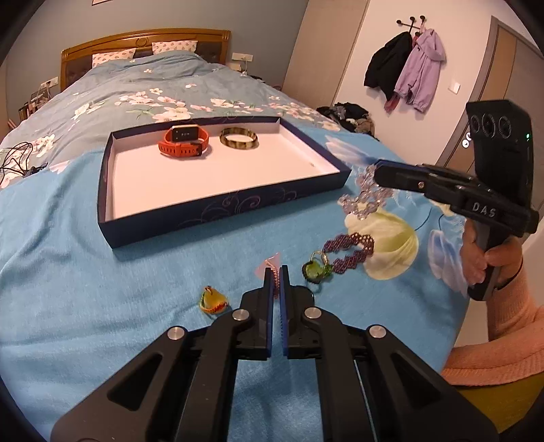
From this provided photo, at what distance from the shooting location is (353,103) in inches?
64.62

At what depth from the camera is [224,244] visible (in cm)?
17.5

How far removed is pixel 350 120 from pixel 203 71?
1.248 m

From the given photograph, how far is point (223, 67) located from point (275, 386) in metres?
2.001

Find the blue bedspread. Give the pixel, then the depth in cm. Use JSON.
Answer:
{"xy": [102, 289], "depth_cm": 11.2}

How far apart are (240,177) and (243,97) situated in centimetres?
80.8

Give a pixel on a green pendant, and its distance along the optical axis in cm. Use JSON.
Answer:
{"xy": [317, 270], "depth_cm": 17.2}

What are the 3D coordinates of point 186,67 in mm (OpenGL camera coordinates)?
(-689, 1190, -1211)

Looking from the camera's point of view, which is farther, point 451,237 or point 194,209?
point 451,237

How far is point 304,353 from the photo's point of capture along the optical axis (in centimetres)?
6.6

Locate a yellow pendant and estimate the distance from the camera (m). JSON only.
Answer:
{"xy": [213, 301], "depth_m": 0.130}

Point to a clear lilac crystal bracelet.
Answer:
[366,197]

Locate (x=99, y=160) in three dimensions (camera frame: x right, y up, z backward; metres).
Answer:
(-0.243, 0.081, -0.206)

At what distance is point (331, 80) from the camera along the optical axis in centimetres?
173.2

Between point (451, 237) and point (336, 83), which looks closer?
point (451, 237)

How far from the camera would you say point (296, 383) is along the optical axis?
10.8 cm

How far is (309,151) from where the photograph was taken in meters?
0.328

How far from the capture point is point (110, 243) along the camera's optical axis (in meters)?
0.133

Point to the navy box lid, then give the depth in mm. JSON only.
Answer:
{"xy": [163, 224], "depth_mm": 157}

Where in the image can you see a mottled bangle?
(239, 138)

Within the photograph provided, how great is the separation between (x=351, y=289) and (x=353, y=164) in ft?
0.852

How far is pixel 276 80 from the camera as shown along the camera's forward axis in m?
2.263

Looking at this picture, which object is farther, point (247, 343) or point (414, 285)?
point (414, 285)
